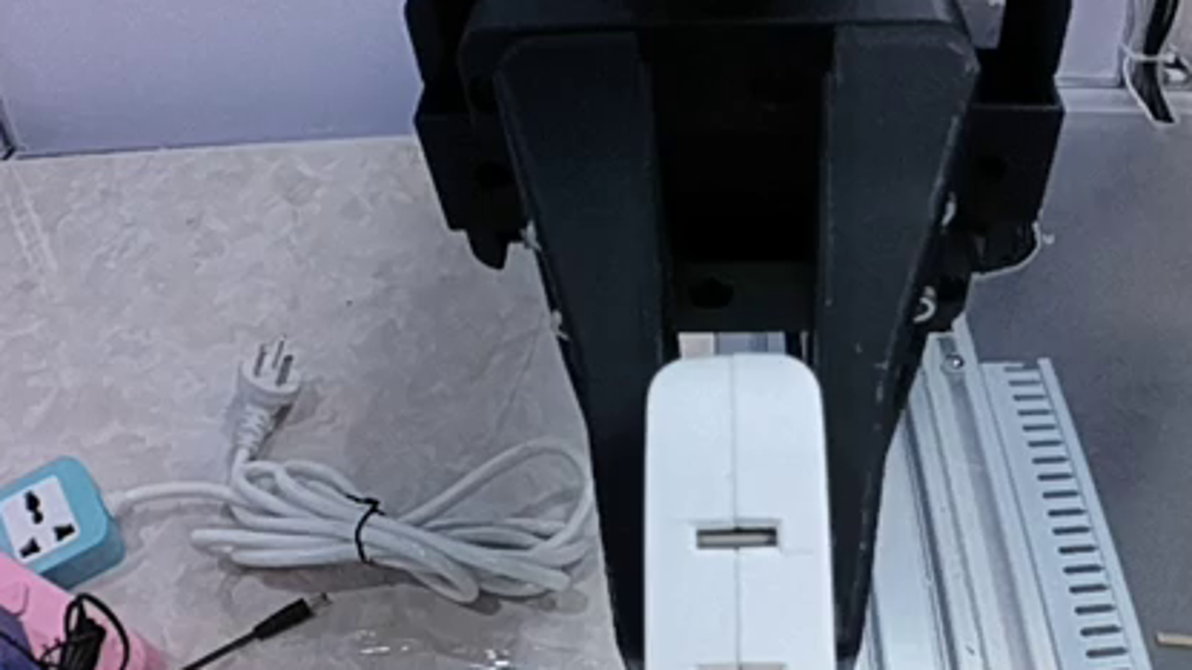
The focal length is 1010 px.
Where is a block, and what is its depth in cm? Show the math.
Location: (737, 651)
Endpoints: (647, 635), (836, 630)
Apparent span = sqrt((836 - 647)**2 + (635 - 630)**2) = 189 px
True span ~ 1.6 cm
Depth = focal length * true span / apparent span = 1010 * 1.6 / 189 = 8.6 cm
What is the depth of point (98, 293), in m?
0.569
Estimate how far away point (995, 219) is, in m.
0.158
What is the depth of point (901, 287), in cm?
11.4
